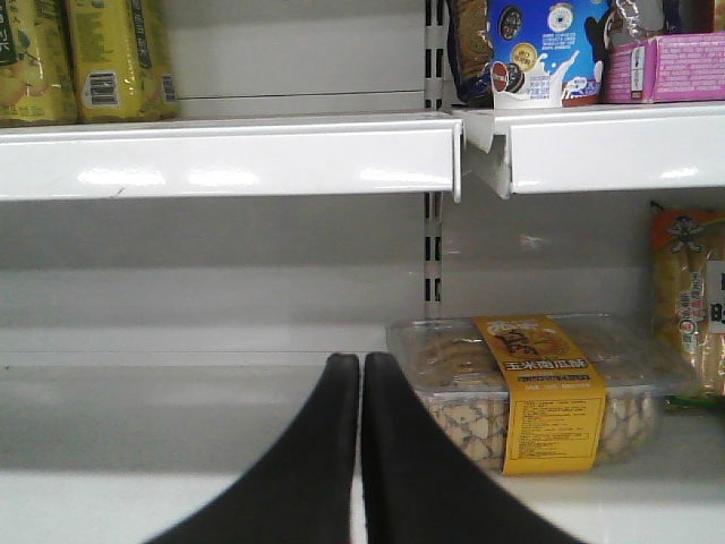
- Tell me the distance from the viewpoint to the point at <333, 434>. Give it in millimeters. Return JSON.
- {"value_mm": 84}
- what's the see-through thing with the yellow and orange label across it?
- it's a clear plastic container of small beige snack pieces.
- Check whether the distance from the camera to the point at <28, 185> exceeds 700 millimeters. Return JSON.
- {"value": false}
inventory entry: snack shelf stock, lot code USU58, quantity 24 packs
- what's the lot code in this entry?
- the lot code is USU58.
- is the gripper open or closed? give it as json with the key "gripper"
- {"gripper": "closed"}
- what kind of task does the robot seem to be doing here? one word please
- restocking
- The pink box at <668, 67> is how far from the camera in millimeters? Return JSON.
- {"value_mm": 303}
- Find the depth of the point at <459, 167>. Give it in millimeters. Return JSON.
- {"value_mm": 260}
